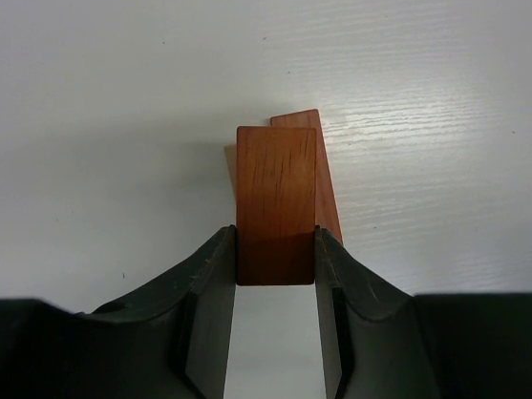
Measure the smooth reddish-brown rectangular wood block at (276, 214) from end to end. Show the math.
Real span ≈ 5.9 cm
Opposite edges: (276, 128), (276, 284)
Span in the image = 284 − 128 = 156 px
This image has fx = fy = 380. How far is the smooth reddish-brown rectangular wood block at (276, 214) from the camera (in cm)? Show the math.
Distance from the camera = focal length × real span / span in the image = 380 × 5.9 / 156 = 14.4 cm
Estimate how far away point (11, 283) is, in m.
0.24
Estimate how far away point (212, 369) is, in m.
0.10
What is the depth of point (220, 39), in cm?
23.1
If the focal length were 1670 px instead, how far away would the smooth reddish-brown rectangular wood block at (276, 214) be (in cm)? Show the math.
Distance from the camera = focal length × real span / span in the image = 1670 × 5.9 / 156 = 63.2 cm
